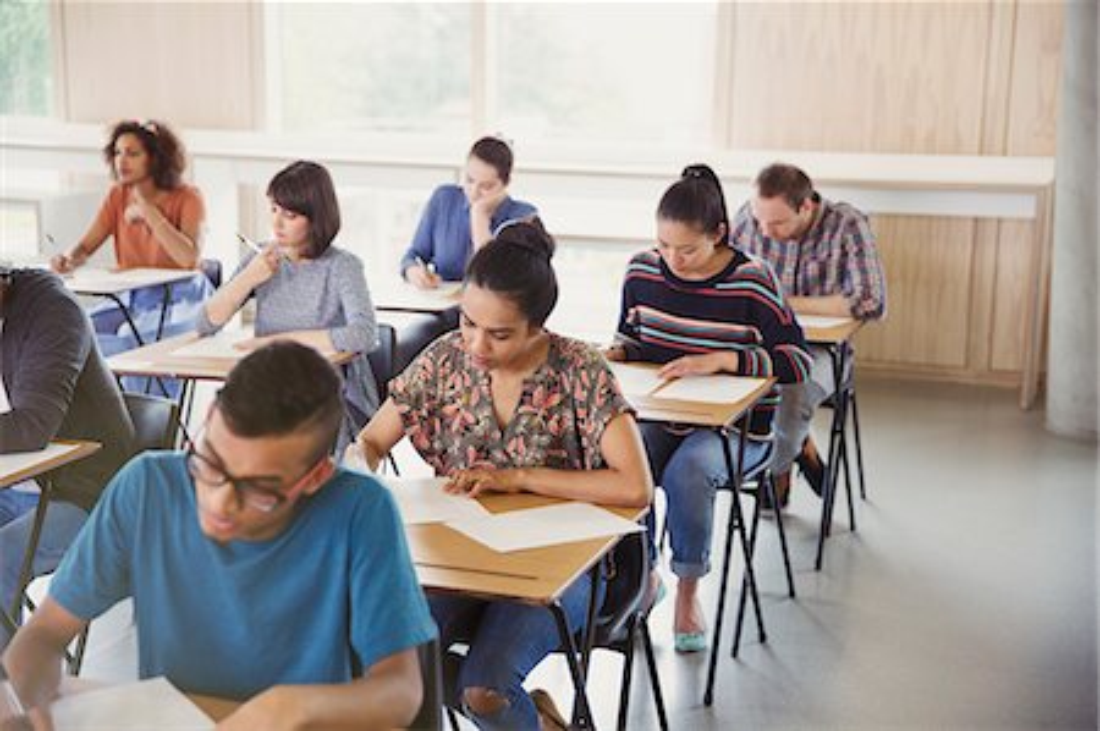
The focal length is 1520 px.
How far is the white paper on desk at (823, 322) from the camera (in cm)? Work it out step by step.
Endpoints: (796, 320), (851, 322)
True size ~ 18.0 cm
Apparent size = sqrt((851 - 796)**2 + (322 - 320)**2) = 55 px
Depth = focal length * true size / apparent size = 1520 * 18.0 / 55 = 497.5 cm
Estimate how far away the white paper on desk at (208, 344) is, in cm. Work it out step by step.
Endpoints: (172, 353), (252, 334)
True size ~ 23.6 cm
Apparent size = sqrt((252 - 172)**2 + (353 - 334)**2) = 82 px
Depth = focal length * true size / apparent size = 1520 * 23.6 / 82 = 437.5 cm
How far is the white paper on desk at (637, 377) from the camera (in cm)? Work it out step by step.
Endpoints: (616, 379), (665, 380)
True size ~ 12.9 cm
Apparent size = sqrt((665 - 616)**2 + (380 - 379)**2) = 49 px
Depth = focal length * true size / apparent size = 1520 * 12.9 / 49 = 400.2 cm
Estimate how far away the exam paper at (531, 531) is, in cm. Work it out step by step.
Endpoints: (446, 523), (641, 529)
True size ~ 34.8 cm
Apparent size = sqrt((641 - 446)**2 + (529 - 523)**2) = 195 px
Depth = focal length * true size / apparent size = 1520 * 34.8 / 195 = 271.3 cm
